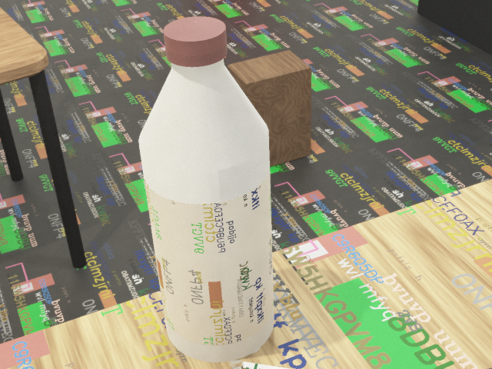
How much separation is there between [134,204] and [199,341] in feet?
4.062

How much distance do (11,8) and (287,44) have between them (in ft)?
3.483

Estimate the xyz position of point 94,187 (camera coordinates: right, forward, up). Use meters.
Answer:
(-0.350, 1.706, -0.008)

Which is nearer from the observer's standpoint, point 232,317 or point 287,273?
point 232,317

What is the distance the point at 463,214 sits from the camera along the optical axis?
1.786 ft

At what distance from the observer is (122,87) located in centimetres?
211.6

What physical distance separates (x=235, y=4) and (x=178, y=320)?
2.282m

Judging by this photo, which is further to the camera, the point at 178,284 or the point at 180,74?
the point at 178,284

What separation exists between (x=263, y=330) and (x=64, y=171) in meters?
0.979

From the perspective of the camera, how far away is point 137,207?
5.371 feet

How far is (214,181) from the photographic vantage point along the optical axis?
363mm

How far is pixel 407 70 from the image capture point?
6.978ft

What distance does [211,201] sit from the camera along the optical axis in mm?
370

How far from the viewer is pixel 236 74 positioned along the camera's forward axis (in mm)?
1632

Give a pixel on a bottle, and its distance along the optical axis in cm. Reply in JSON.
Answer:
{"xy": [209, 200], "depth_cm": 36.9}

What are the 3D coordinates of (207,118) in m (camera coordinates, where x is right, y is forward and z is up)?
(-0.018, 0.356, 0.032)

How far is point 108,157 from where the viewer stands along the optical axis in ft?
5.944
